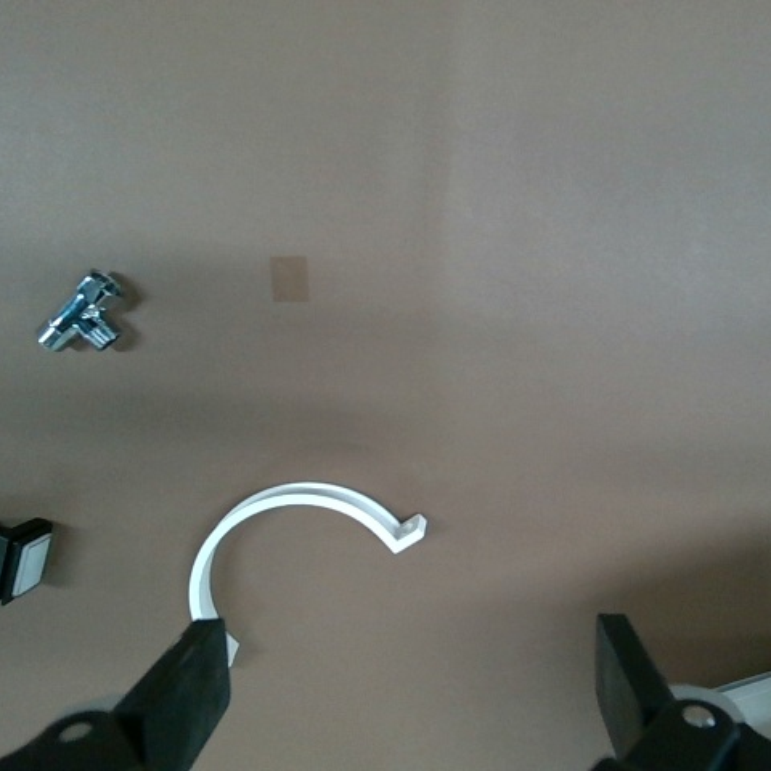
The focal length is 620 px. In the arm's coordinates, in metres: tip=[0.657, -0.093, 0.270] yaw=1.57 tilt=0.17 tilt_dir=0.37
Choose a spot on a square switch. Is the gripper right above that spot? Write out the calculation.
Square switch: pixel (2, 556)
Going straight down, the gripper lands at: (414, 384)
Gap right in the image ≈ -0.275 m
Gap up in the image ≈ -0.098 m
Image right, in the arm's axes = (cos(yaw), sin(yaw)) = (cos(1.57), sin(1.57)) = (0.001, 1.000)
Image up, in the arm's axes = (-sin(yaw), cos(yaw)) = (-1.000, 0.001)
Move = gap right × image right + gap up × image up = -0.275 × (0.001, 1.000) + (-0.098) × (-1.000, 0.001) = (0.098, -0.275) m
Target = tip + move = (0.657, -0.093) + (0.098, -0.275) = (0.755, -0.368) m
Distance to move = √(0.098² + (-0.275)²) = 0.292 m
Lined up (within 0.02 m)? 0.292 ≥ 0.02, so no
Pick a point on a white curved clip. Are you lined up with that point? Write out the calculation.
White curved clip: pixel (296, 495)
Going straight down, the gripper lands at: (414, 384)
Gap right in the image ≈ -0.085 m
Gap up in the image ≈ -0.073 m
Image right, in the arm's axes = (cos(yaw), sin(yaw)) = (cos(1.57), sin(1.57)) = (0.001, 1.000)
Image up, in the arm's axes = (-sin(yaw), cos(yaw)) = (-1.000, 0.001)
Move = gap right × image right + gap up × image up = -0.085 × (0.001, 1.000) + (-0.073) × (-1.000, 0.001) = (0.073, -0.085) m
Target = tip + move = (0.657, -0.093) + (0.073, -0.085) = (0.730, -0.178) m
Distance to move = √(0.073² + (-0.085)²) = 0.112 m
Lined up (within 0.02 m)? 0.112 ≥ 0.02, so no
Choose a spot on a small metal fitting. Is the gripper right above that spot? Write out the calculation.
Small metal fitting: pixel (84, 314)
Going straight down, the gripper lands at: (414, 384)
Gap right in the image ≈ -0.208 m
Gap up in the image ≈ 0.057 m
Image right, in the arm's axes = (cos(yaw), sin(yaw)) = (cos(1.57), sin(1.57)) = (0.001, 1.000)
Image up, in the arm's axes = (-sin(yaw), cos(yaw)) = (-1.000, 0.001)
Move = gap right × image right + gap up × image up = -0.208 × (0.001, 1.000) + 0.057 × (-1.000, 0.001) = (-0.057, -0.208) m
Target = tip + move = (0.657, -0.093) + (-0.057, -0.208) = (0.600, -0.301) m
Distance to move = √((-0.057)² + (-0.208)²) = 0.216 m
Lined up (within 0.02 m)? 0.216 ≥ 0.02, so no
